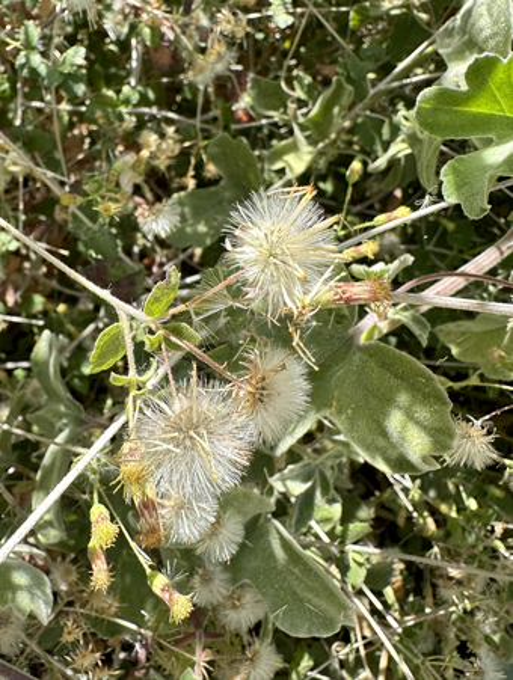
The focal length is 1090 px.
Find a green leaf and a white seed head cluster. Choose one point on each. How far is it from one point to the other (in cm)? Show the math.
Green leaf: at (387, 407), depth ~ 19.1 cm
White seed head cluster: at (192, 453), depth ~ 17.0 cm
Offset in the image plane ~ 3.4 cm
Depth offset = 19.1 - 17.0 = 2.1 cm
Straight-line distance = sqrt(offset in the image plane**2 + depth offset**2) = sqrt(3.4**2 + 2.1**2) = 4.0 cm
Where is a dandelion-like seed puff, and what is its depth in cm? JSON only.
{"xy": [281, 246], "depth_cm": 16.5}
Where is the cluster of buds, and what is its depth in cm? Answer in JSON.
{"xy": [100, 546], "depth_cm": 17.0}
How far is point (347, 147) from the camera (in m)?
0.257
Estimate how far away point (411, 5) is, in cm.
23.7
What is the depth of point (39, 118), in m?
0.247
